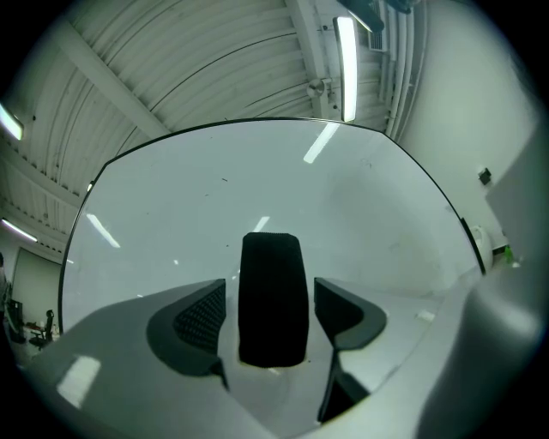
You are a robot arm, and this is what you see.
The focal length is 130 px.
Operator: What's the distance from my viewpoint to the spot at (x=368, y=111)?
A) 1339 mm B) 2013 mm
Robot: A
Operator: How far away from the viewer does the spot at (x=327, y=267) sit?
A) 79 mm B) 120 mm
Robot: B
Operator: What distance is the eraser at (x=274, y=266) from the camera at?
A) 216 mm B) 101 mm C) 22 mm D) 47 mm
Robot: B
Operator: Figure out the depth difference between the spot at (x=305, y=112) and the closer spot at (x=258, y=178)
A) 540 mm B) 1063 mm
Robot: B
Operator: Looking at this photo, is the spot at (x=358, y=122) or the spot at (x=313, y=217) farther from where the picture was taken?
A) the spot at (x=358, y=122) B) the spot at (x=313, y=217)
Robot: A
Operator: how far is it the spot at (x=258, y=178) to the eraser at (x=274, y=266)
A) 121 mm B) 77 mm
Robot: A
